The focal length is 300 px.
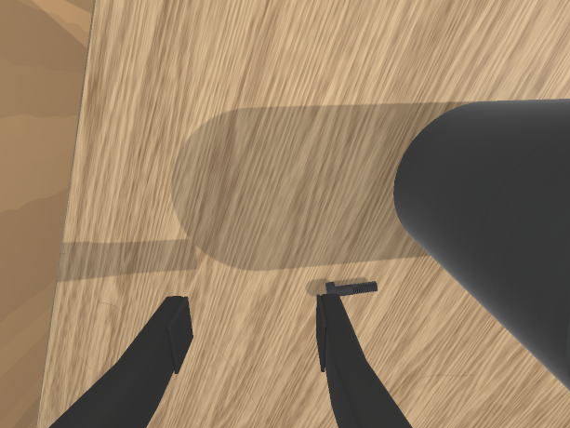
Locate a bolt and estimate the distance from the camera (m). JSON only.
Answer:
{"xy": [351, 288], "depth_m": 0.167}

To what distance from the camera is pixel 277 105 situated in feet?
0.465

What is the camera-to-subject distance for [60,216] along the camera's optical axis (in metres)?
0.781

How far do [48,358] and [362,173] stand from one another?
0.221m

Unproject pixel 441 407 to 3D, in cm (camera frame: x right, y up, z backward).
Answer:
(10.8, -13.3, -20.9)

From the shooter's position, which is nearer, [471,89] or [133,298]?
[471,89]

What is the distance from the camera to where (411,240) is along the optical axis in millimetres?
166

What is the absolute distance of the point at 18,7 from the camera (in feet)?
1.571

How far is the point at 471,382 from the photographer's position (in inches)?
7.96

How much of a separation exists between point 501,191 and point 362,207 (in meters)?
0.077

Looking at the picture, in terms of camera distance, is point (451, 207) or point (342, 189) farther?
point (342, 189)

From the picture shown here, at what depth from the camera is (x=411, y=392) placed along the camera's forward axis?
0.669 ft

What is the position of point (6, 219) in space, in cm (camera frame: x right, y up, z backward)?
(-55.8, -1.0, -60.0)

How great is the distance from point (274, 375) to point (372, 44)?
0.196m

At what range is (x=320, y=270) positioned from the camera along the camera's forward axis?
0.562ft

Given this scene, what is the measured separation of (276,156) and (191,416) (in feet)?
0.616

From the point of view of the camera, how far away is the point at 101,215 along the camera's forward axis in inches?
6.21
